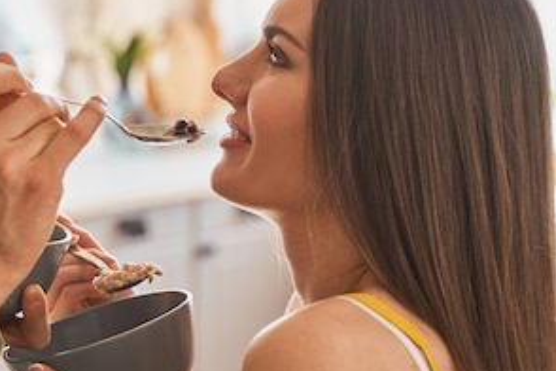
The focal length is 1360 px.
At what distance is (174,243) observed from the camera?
3.90 meters

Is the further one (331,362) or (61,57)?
(61,57)

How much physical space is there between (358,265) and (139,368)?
0.26m

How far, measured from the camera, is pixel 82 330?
63.3 inches

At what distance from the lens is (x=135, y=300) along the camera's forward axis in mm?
1586

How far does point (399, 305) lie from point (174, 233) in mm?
2568

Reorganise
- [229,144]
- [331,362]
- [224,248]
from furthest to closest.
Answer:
[224,248] → [229,144] → [331,362]

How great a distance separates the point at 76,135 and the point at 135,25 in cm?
348

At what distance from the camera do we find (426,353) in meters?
1.30

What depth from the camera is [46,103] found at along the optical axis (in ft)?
4.01

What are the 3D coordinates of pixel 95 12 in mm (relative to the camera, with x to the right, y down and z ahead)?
(-616, -584, 4548)

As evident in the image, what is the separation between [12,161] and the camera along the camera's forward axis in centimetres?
116

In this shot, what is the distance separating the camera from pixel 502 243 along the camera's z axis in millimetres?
1396

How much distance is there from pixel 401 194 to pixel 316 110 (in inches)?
5.2

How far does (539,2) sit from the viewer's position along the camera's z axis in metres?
4.26

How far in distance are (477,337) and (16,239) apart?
1.63 ft

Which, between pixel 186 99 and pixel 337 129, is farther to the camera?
pixel 186 99

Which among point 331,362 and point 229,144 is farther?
point 229,144

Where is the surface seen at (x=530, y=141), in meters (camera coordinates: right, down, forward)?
(0.26, -0.05, 1.41)

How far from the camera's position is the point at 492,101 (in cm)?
138

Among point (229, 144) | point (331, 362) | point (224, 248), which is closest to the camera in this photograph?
point (331, 362)

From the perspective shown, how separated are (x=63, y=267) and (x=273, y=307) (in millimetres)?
2678

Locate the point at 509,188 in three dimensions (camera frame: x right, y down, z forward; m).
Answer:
(0.24, 0.00, 1.40)
